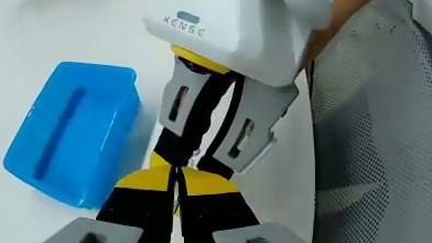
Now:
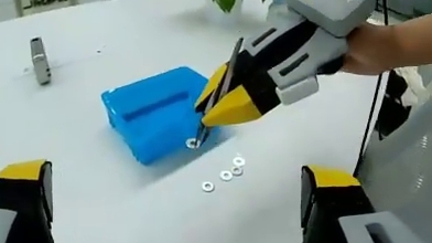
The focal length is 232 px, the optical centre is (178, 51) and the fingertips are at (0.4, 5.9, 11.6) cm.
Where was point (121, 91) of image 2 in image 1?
[19, 140]
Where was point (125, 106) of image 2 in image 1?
[32, 157]
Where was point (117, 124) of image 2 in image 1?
[38, 186]
